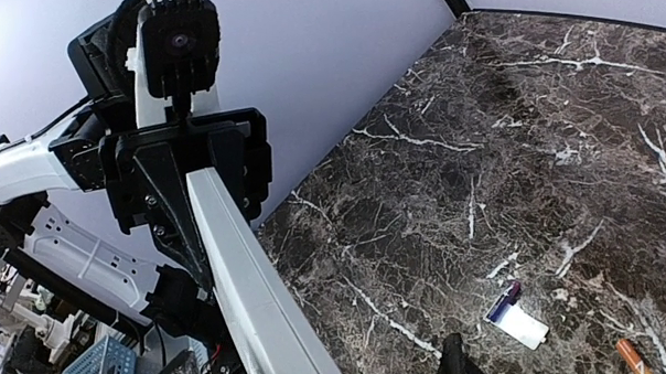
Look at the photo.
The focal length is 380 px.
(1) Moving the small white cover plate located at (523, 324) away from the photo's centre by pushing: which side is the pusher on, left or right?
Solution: left
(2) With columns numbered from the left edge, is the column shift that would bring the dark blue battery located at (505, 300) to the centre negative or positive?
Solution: negative
